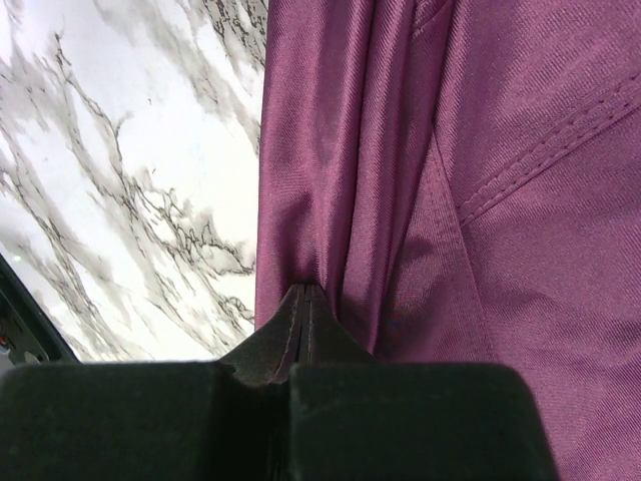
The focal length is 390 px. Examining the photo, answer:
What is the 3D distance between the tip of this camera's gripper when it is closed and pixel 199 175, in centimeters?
7.0

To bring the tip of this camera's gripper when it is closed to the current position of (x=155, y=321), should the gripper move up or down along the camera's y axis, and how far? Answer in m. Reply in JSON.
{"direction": "down", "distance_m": 0.026}

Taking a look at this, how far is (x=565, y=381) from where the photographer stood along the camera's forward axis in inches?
4.63

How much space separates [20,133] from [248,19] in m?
0.190

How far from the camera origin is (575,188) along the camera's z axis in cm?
9.8

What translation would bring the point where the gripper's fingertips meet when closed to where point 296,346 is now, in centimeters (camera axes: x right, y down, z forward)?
(0.0, 0.4, -6.0)

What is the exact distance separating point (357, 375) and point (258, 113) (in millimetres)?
126

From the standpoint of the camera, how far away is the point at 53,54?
0.630ft

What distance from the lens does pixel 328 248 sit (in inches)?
5.09

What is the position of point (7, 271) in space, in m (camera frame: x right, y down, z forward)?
(-0.264, 0.024, 0.325)

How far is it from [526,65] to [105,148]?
189mm

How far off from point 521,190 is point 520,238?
0.014 m

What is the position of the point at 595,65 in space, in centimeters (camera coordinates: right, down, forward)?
(6.2, -4.0, 8.8)

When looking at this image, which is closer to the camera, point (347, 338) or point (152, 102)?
point (347, 338)

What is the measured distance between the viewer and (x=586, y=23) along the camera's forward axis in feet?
0.286

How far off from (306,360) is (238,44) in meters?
0.112

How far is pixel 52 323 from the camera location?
31.3cm

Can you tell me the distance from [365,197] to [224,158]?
6.8 cm

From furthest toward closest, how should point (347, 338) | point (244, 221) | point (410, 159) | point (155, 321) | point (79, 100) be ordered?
point (155, 321), point (79, 100), point (244, 221), point (410, 159), point (347, 338)

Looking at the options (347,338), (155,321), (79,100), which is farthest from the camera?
(155,321)

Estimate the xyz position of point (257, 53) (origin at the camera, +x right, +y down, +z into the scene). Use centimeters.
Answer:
(-2.2, -6.5, 13.4)

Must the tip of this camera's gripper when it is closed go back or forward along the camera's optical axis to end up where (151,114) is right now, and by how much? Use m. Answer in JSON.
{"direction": "forward", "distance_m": 0.022}

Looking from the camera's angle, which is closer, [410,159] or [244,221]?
[410,159]

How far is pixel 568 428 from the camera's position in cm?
12.2

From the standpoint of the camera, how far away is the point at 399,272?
131 millimetres

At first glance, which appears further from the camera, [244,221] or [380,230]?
[244,221]

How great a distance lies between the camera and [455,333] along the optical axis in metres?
0.128
